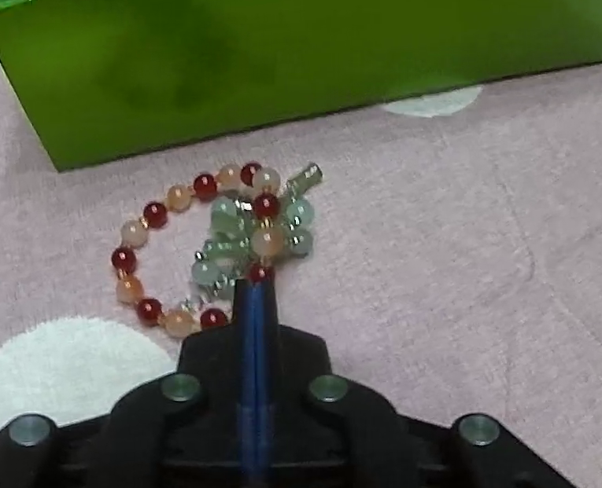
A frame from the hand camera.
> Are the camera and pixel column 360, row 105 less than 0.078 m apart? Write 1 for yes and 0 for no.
0
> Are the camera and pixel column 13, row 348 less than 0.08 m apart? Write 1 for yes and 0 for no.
0
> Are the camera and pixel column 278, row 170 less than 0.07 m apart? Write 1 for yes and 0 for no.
0
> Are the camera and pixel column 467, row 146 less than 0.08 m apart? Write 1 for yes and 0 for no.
0
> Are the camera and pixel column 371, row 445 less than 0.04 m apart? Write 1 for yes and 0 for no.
0
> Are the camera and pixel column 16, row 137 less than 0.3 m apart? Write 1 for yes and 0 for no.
1
